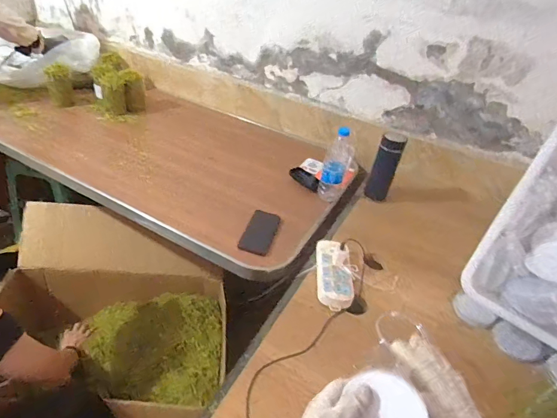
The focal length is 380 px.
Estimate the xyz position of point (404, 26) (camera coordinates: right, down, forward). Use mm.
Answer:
(381, -561, 1216)

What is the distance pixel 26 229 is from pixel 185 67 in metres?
0.914

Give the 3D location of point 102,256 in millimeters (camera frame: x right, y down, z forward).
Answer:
(-627, 167, 1312)

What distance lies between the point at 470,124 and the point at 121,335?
1311mm

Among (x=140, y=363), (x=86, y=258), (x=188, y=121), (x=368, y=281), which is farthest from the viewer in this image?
(x=188, y=121)

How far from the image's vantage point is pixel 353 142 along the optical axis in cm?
147.2

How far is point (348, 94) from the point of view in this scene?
1.376m

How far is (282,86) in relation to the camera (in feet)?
4.890

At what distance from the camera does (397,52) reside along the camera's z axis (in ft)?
4.108

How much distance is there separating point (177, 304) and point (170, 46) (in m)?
1.098

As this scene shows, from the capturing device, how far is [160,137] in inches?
53.27

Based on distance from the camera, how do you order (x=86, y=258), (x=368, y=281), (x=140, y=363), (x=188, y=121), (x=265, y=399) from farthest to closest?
(x=188, y=121) > (x=86, y=258) > (x=140, y=363) > (x=368, y=281) > (x=265, y=399)

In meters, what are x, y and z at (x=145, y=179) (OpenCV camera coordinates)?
(-0.423, -0.092, 1.183)

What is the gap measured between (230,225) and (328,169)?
33.5cm

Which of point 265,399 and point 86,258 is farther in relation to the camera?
point 86,258

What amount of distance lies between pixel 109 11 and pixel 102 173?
3.112 feet

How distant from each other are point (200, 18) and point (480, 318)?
139.9cm

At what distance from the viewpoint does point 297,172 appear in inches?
49.34

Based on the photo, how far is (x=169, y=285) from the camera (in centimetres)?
137.2

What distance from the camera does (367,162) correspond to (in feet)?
4.739

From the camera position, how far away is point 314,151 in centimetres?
142.8

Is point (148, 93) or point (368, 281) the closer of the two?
point (368, 281)
